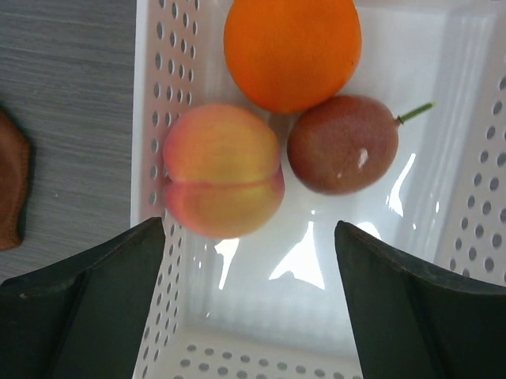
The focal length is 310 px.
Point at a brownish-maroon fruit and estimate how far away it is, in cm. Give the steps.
Pixel: (343, 141)
Edges: (353, 192), (363, 96)
Apparent size = √((363 - 353)² + (192 - 96)²) = 97 px
Actual size ≈ 5.4 cm
Depth = focal length × actual size / apparent size = 310 × 5.4 / 97 = 17.3 cm
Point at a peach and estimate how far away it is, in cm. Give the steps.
Pixel: (225, 189)
Edges: (220, 105), (227, 238)
Apparent size = √((227 - 220)² + (238 - 105)²) = 133 px
Actual size ≈ 7.5 cm
Depth = focal length × actual size / apparent size = 310 × 7.5 / 133 = 17.5 cm
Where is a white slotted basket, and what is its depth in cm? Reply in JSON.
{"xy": [250, 305], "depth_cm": 25.6}
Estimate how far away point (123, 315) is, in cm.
10.3
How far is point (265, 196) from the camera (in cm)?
17.2
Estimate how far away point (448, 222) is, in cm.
21.6
